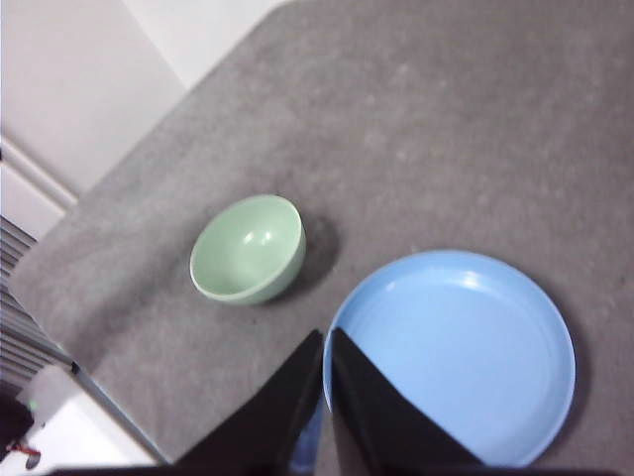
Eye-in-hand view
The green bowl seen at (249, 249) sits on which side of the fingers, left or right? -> left
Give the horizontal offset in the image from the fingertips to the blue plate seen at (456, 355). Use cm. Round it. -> right: 11
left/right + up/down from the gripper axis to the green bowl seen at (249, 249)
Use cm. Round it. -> left: 9 / down: 14
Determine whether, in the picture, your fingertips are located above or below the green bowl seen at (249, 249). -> below
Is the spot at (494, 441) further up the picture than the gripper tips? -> no
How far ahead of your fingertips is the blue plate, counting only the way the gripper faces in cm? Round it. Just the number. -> 21
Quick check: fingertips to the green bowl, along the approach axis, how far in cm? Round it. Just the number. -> 40
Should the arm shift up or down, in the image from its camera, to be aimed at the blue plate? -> down
